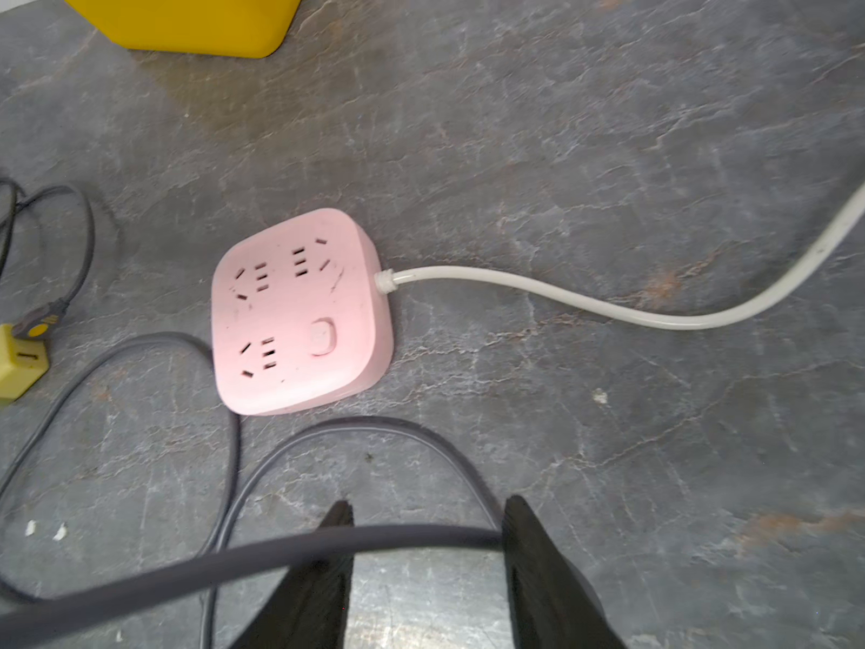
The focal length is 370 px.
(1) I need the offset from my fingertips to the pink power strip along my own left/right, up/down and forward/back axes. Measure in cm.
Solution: Approximately 6.5 centimetres left, 0.5 centimetres up and 10.9 centimetres forward.
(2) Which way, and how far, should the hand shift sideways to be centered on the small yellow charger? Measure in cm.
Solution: About 29.9 centimetres left, I think.
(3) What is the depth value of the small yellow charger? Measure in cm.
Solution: That's 25.8 centimetres.
